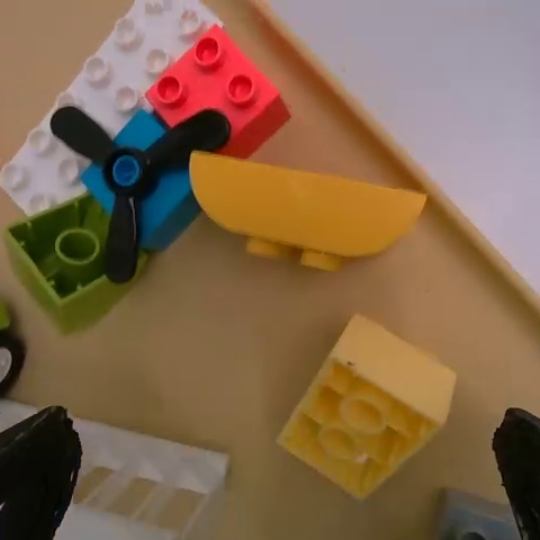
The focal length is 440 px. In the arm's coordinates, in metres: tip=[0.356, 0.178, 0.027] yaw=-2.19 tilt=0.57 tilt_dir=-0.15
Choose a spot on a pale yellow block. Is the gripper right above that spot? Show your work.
Pale yellow block: at (377, 399)
Going straight down, the gripper lands at: (312, 401)
Error right in the picture ≈ 0.018 m
Error up in the picture ≈ 0.002 m
Picture right, in the arm's axes = (cos(yaw), sin(yaw)) = (cos(-2.19), sin(-2.19)) = (-0.580, -0.814)
Picture up, in the arm's axes = (-sin(yaw), cos(yaw)) = (0.814, -0.580)
Move = error right × picture right + error up × picture up = 0.018 × (-0.580, -0.814) + 0.002 × (0.814, -0.580) = (-0.009, -0.016) m
Target = tip + move = (0.356, 0.178) + (-0.009, -0.016) = (0.347, 0.162) m
Distance to move = √((-0.009)² + (-0.016)²) = 0.018 m
Lined up (within 0.02 m)? 0.018 < 0.02, so yes
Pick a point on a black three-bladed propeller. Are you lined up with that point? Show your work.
Black three-bladed propeller: at (132, 171)
Going straight down, the gripper lands at: (312, 401)
Error right in the picture ≈ -0.055 m
Error up in the picture ≈ 0.068 m
Picture right, in the arm's axes = (cos(yaw), sin(yaw)) = (cos(-2.19), sin(-2.19)) = (-0.580, -0.814)
Picture up, in the arm's axes = (-sin(yaw), cos(yaw)) = (0.814, -0.580)
Move = error right × picture right + error up × picture up = -0.055 × (-0.580, -0.814) + 0.068 × (0.814, -0.580) = (0.087, 0.005) m
Target = tip + move = (0.356, 0.178) + (0.087, 0.005) = (0.443, 0.183) m
Distance to move = √(0.087² + 0.005²) = 0.087 m
Lined up (within 0.02 m)? 0.087 ≥ 0.02, so no
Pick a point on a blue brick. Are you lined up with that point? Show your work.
Blue brick: at (170, 210)
Going straight down, the gripper lands at: (312, 401)
Error right in the picture ≈ -0.045 m
Error up in the picture ≈ 0.056 m
Picture right, in the arm's axes = (cos(yaw), sin(yaw)) = (cos(-2.19), sin(-2.19)) = (-0.580, -0.814)
Picture up, in the arm's axes = (-sin(yaw), cos(yaw)) = (0.814, -0.580)
Move = error right × picture right + error up × picture up = -0.045 × (-0.580, -0.814) + 0.056 × (0.814, -0.580) = (0.072, 0.004) m
Target = tip + move = (0.356, 0.178) + (0.072, 0.004) = (0.428, 0.182) m
Distance to move = √(0.072² + 0.004²) = 0.072 m
Lined up (within 0.02 m)? 0.072 ≥ 0.02, so no
